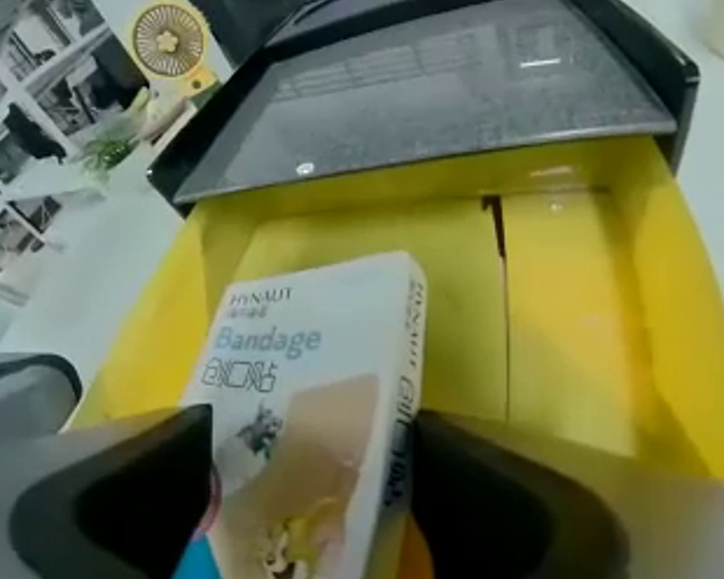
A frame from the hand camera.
Q: quick q: the open box @ x=580, y=300 under 190 mm from the cam?
A: yes
Q: quick q: the spot at pixel x=195, y=225 under 100 mm from the cam?
A: no
Q: quick q: the spot at pixel x=346, y=43 under 93 mm from the cam?
A: no
Q: quick q: the spot at pixel x=533, y=309 under 200 mm from the cam?
A: yes
Q: quick q: the spot at pixel x=155, y=215 under 720 mm from the cam?
A: yes
Q: quick q: the spot at pixel x=491, y=325 under 300 mm from the cam?
A: yes
Q: What's the depth to the spot at pixel x=468, y=288, in millimeters?
A: It's about 141 mm away.
